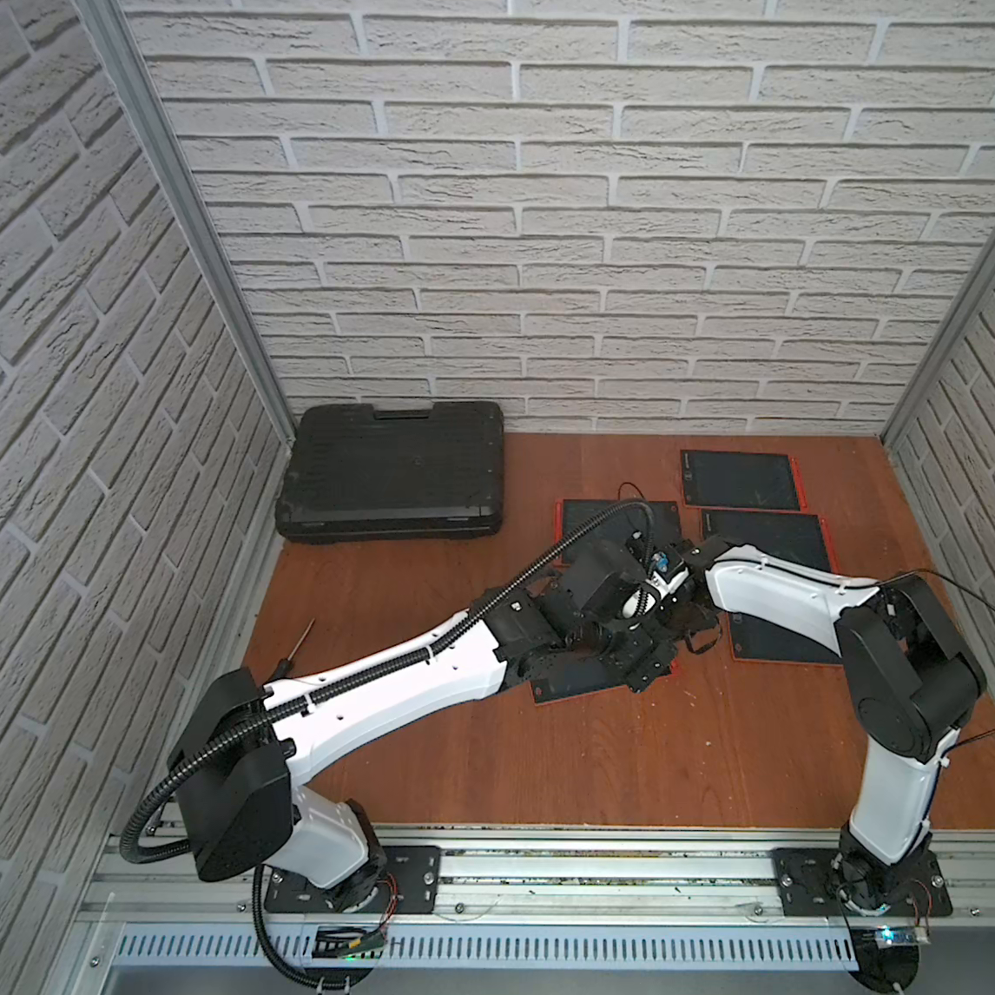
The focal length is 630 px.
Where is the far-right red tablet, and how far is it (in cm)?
(742, 479), 116.1 cm
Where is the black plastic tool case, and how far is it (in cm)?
(352, 471), 106.9 cm
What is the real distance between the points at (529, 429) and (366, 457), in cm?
32.5
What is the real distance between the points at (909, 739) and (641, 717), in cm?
43.7
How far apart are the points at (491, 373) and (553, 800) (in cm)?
72.5
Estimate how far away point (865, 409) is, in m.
1.226
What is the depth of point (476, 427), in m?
1.155
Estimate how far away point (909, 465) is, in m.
1.227
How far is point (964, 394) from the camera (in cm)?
105.9
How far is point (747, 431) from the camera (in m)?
1.269
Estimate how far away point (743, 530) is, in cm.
109.3
